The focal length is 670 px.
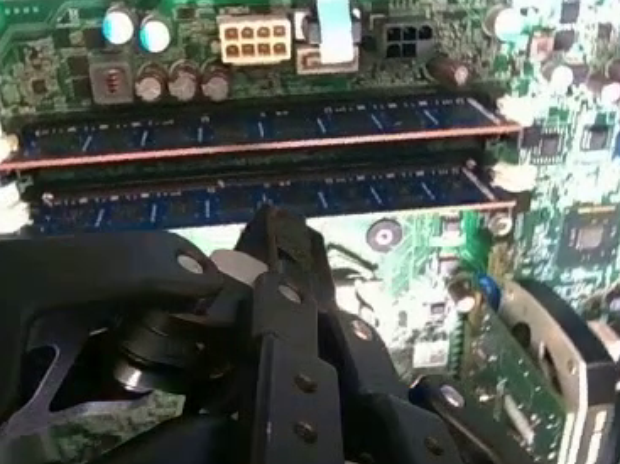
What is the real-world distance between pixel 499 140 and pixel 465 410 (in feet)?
0.355

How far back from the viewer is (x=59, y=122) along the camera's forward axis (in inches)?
7.27

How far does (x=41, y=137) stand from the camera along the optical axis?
17.7 centimetres

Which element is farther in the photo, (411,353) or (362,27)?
(411,353)

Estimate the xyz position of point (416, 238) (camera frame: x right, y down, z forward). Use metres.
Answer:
(0.035, 0.002, 0.227)

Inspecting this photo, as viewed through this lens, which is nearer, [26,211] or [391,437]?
[391,437]

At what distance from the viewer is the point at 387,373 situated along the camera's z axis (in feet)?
0.364

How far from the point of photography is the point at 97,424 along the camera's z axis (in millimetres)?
244

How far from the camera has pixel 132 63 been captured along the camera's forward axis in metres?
0.185

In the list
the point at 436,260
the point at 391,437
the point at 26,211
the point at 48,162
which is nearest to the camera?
the point at 391,437

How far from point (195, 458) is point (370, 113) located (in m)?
0.128

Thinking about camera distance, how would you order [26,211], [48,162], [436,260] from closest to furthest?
[48,162] → [26,211] → [436,260]

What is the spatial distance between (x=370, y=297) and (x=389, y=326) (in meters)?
0.015

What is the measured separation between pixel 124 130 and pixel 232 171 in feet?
0.113

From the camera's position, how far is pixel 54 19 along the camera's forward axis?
0.180 m

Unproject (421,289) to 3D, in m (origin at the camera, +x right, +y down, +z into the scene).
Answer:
(0.039, 0.020, 0.236)

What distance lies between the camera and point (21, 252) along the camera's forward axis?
88 mm

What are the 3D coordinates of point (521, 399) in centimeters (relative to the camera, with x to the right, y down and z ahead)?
(6.3, 5.0, 20.1)

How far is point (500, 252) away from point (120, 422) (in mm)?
152

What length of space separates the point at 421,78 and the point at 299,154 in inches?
1.69

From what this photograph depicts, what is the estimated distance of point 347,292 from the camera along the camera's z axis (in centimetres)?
22.9

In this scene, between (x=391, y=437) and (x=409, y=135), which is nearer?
(x=391, y=437)

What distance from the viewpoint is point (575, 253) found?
0.780 ft
